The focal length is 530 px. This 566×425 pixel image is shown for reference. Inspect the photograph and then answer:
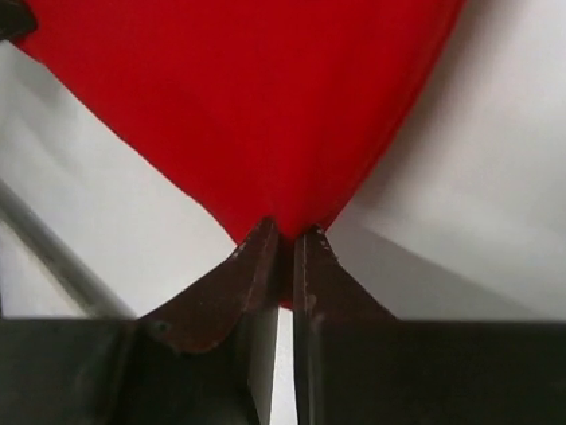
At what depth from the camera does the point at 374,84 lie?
129mm

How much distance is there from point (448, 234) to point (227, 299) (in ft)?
0.24

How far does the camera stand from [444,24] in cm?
11.5

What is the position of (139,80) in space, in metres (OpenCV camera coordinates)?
(-0.056, -0.052, 0.204)

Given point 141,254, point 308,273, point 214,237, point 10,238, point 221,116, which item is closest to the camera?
point 308,273

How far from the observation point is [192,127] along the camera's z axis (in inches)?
7.40

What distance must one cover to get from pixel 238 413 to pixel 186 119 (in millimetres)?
134

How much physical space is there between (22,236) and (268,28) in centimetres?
30.5

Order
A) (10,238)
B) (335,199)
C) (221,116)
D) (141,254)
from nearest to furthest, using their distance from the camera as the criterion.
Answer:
(335,199) → (221,116) → (141,254) → (10,238)

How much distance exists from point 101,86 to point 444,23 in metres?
0.16

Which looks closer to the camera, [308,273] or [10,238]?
[308,273]

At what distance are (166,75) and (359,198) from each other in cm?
8.7

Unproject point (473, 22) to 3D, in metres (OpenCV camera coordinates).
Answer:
(0.045, -0.045, 0.119)

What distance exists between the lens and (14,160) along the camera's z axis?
1.201 feet

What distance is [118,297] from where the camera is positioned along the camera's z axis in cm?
29.7

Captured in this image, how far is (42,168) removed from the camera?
0.33 metres

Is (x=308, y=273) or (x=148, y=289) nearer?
(x=308, y=273)

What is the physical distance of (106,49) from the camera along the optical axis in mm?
213

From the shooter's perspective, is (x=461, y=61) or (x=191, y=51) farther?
(x=191, y=51)

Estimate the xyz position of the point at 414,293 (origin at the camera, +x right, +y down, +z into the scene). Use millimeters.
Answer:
(38, 23, 152)

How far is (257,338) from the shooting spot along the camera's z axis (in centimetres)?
9.5

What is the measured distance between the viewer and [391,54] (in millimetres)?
123

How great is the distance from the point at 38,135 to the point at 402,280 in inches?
10.18
